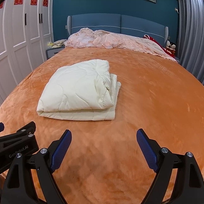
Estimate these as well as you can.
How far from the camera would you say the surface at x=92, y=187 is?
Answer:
approximately 15.4 cm
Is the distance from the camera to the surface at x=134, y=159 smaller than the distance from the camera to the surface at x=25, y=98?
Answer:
yep
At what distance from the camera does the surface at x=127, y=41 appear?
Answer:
approximately 118.0 cm
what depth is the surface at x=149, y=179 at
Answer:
approximately 15.9 cm
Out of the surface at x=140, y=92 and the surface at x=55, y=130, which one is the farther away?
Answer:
the surface at x=140, y=92
